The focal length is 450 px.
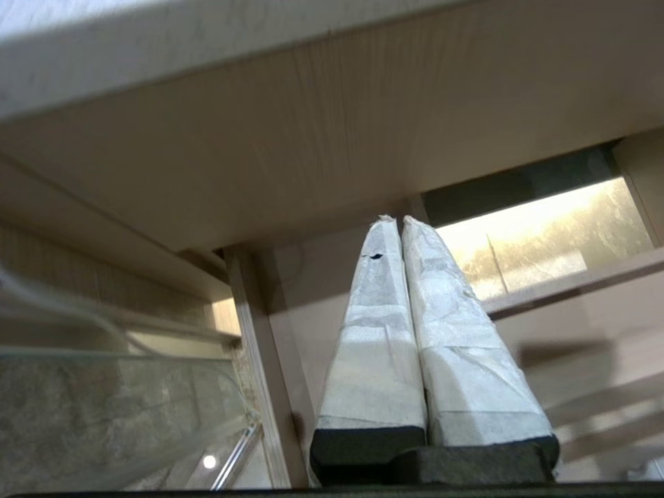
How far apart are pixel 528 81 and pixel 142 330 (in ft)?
1.603

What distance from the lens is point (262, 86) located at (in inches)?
10.01

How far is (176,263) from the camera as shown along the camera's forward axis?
1.707 ft

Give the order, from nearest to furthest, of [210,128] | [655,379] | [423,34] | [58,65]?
1. [58,65]
2. [423,34]
3. [210,128]
4. [655,379]

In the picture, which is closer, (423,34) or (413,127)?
(423,34)

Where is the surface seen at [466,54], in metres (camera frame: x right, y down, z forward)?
(0.084, -0.121, 0.276)

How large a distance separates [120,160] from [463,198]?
60.8 cm

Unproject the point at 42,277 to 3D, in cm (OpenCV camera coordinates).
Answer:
(-22.7, 2.3, 36.8)

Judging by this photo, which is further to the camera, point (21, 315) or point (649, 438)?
point (649, 438)

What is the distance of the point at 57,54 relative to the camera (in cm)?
17.8

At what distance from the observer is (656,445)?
465mm

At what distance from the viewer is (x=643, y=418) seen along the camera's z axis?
0.538 meters

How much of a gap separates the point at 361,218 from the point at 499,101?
1.217 ft

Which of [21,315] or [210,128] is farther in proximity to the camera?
[21,315]

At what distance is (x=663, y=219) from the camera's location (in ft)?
2.242

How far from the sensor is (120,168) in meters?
0.300

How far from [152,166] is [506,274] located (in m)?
0.601

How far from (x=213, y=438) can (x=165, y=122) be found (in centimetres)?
55.5

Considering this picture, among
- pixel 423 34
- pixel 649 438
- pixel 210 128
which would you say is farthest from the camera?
pixel 649 438

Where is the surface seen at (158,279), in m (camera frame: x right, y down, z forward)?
(-0.211, 0.037, 0.561)

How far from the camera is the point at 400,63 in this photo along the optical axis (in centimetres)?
26.9

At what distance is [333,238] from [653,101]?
1.496 ft

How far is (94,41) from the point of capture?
176 mm
